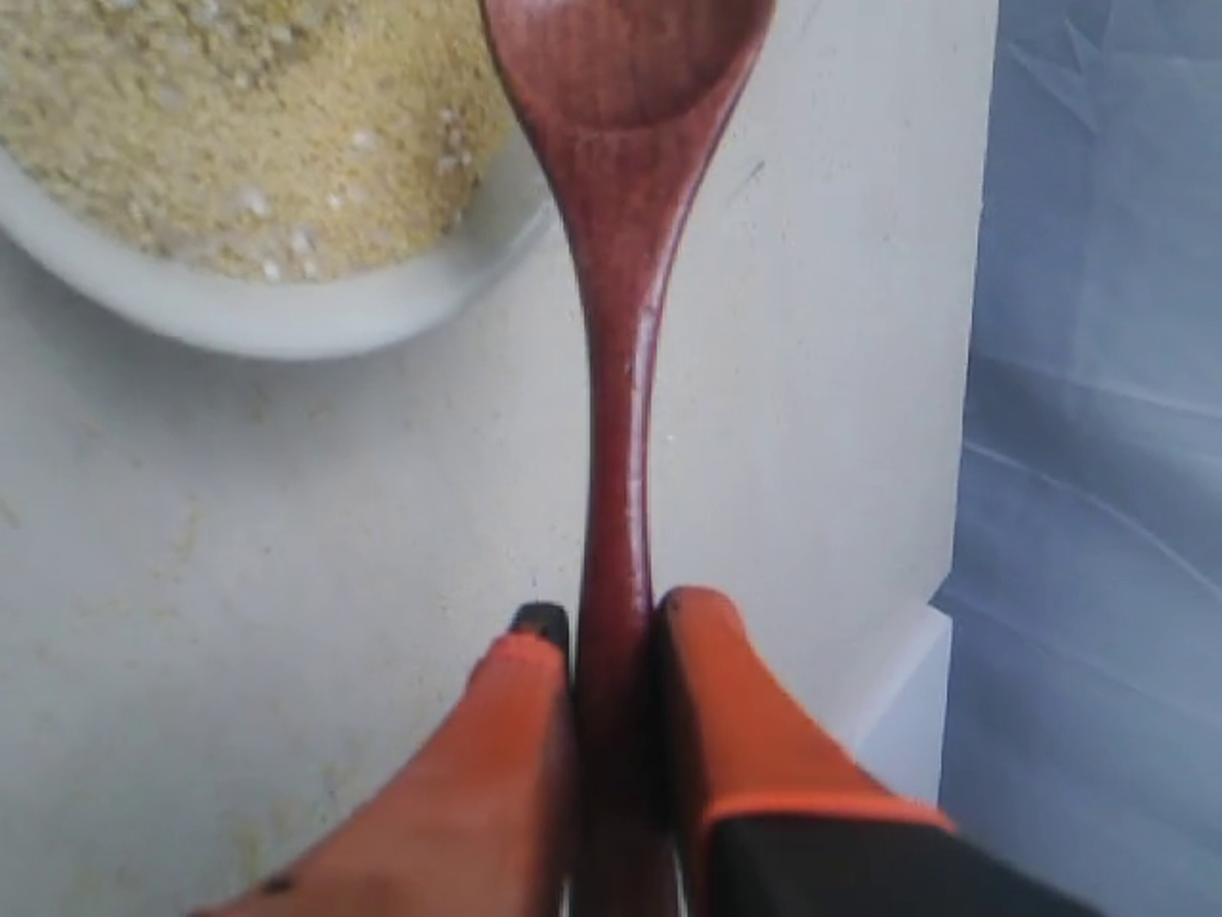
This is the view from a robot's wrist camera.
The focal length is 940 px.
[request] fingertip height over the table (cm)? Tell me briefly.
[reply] I'd estimate 13.2 cm.
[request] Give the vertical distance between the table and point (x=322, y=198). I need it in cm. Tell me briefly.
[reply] Its height is 4.5 cm.
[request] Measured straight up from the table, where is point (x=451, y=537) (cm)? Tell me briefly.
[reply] It's 0.0 cm up.
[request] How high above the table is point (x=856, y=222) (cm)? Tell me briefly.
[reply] It's 0.0 cm up.
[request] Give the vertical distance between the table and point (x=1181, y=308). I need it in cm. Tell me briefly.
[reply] Its height is 8.2 cm.
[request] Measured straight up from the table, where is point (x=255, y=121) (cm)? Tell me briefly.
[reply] Its height is 4.1 cm.
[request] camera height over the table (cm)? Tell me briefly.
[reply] It's 18.9 cm up.
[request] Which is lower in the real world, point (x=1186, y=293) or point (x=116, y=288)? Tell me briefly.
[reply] Point (x=116, y=288) is lower.
